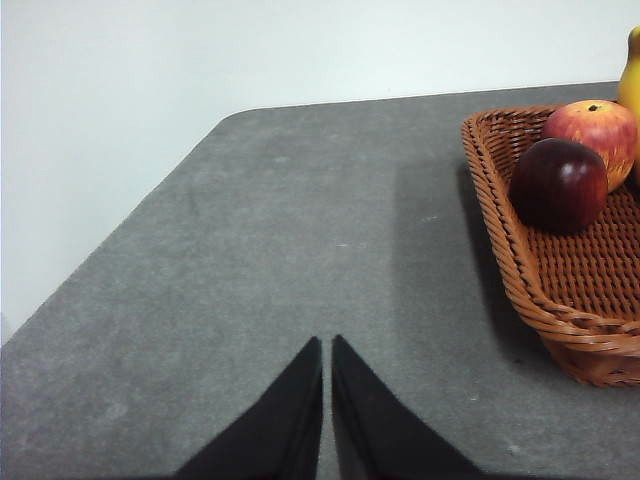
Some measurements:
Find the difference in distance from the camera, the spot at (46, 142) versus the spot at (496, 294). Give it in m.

0.490 meters

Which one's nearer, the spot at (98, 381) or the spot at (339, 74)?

the spot at (98, 381)

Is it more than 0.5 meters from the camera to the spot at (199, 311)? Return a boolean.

false

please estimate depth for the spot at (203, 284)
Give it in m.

0.351 meters

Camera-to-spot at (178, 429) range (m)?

0.244 meters

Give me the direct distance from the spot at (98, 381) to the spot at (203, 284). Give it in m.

0.099 meters

